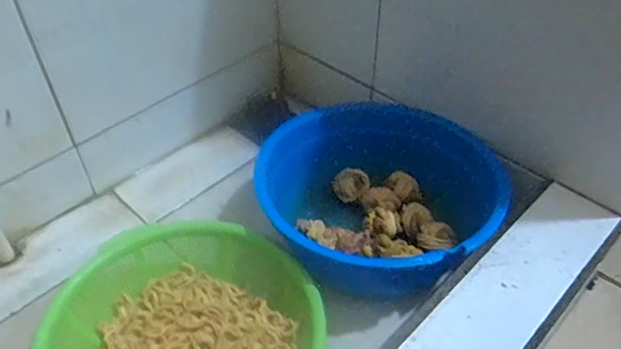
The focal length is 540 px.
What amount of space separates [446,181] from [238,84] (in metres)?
0.40

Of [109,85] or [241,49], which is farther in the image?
[241,49]

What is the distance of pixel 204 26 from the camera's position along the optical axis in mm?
835

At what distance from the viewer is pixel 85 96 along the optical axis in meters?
0.74

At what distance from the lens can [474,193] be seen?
719 mm

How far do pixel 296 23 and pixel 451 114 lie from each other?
12.10 inches

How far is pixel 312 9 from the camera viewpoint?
0.87 meters

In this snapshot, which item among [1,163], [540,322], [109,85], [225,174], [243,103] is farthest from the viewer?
[243,103]

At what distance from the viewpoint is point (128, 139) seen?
0.83 m

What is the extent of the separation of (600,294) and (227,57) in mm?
706

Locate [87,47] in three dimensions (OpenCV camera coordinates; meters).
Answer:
(-0.294, -0.167, 0.706)

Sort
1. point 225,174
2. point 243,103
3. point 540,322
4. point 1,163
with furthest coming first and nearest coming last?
point 243,103
point 225,174
point 1,163
point 540,322

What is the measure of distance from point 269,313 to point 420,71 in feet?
1.36

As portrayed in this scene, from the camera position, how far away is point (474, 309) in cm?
57.1

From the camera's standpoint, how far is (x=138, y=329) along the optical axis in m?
0.64

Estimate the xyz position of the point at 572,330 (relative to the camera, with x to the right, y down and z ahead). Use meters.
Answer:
(0.387, 0.231, 0.792)

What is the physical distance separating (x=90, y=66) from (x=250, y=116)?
0.32 meters

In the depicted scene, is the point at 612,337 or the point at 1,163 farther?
the point at 612,337

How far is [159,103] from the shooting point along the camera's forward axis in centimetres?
84.6

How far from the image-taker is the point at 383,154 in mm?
815

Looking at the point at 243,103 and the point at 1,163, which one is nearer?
the point at 1,163

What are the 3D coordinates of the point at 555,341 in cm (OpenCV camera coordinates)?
(36.2, 24.7, 78.9)

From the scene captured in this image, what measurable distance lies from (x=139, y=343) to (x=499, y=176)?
0.48 meters
